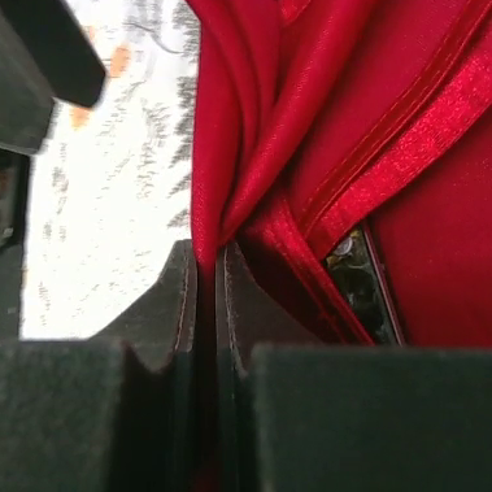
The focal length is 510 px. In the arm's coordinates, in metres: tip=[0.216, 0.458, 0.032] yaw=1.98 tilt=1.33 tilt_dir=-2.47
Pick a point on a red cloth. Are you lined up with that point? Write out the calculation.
Red cloth: pixel (414, 49)
Going straight down, the gripper lands at: (256, 261)
Offset right in the image ≈ 0.066 m
Offset up in the image ≈ 0.038 m
Image right, in the arm's axes = (cos(yaw), sin(yaw)) = (cos(1.98), sin(1.98)) = (-0.398, 0.917)
Image up, in the arm's axes = (-sin(yaw), cos(yaw)) = (-0.917, -0.398)
Move = offset right × image right + offset up × image up = 0.066 × (-0.398, 0.917) + 0.038 × (-0.917, -0.398) = (-0.061, 0.045) m
Goal = tip + move = (0.216, 0.458) + (-0.061, 0.045) = (0.155, 0.503) m
Distance to move = √((-0.061)² + 0.045²) = 0.076 m
Lined up (within 0.02 m)? 0.076 ≥ 0.02, so no
